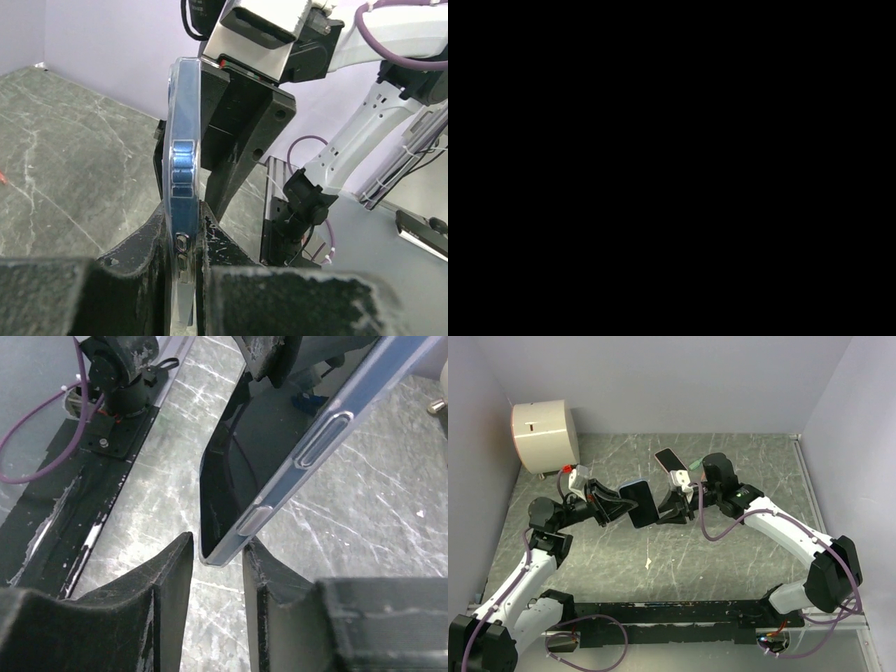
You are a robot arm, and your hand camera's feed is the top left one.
### The spot at pixel (x=98, y=93) — depth?
A: 17 centimetres B: 80 centimetres C: 48 centimetres D: 29 centimetres
B

### Work out how far the spot at pixel (x=180, y=216) is from the spot at pixel (x=416, y=257).
A: 371 centimetres B: 178 centimetres C: 41 centimetres D: 86 centimetres
D

### If I'm looking through this camera, how far away is the spot at pixel (x=439, y=196)?
A: 106 centimetres B: 71 centimetres
A

